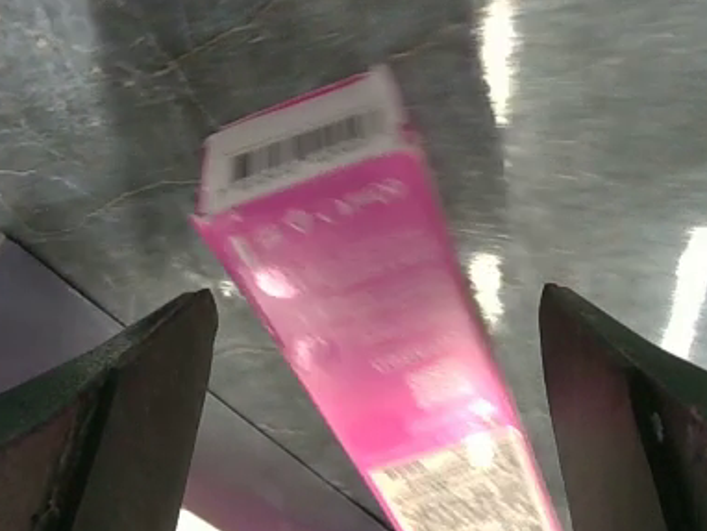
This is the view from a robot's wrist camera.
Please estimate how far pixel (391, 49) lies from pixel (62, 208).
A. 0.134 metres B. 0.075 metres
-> B
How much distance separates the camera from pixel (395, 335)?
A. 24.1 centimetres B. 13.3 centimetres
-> B
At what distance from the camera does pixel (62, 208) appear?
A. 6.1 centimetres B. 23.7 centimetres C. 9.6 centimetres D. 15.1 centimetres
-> D
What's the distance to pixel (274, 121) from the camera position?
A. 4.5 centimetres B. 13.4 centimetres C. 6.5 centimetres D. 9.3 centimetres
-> B
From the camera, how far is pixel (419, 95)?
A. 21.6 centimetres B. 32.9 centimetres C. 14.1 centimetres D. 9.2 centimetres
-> C
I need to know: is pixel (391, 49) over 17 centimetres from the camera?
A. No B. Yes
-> A
